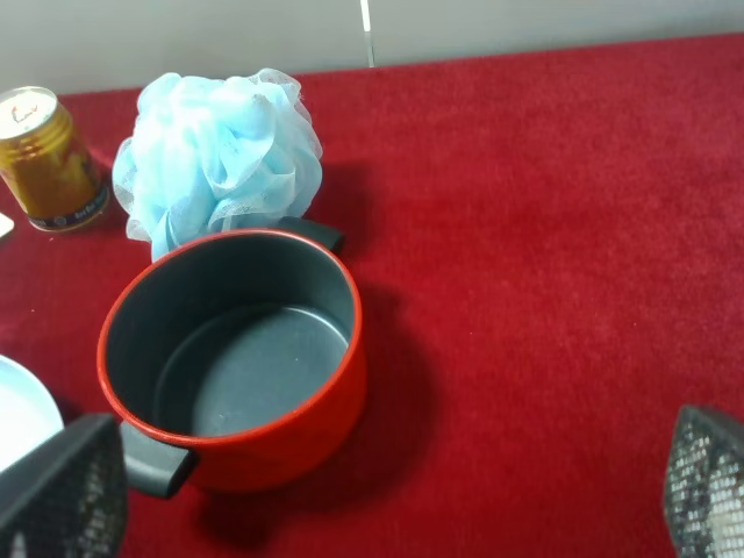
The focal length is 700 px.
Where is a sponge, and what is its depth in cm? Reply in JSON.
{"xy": [215, 158], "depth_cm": 44.0}
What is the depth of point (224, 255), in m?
0.439
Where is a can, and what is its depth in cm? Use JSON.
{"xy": [50, 158], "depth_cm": 50.4}
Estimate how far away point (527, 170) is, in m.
0.541
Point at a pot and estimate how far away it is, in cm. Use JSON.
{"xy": [303, 441], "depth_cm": 36.5}
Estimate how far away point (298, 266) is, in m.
0.440
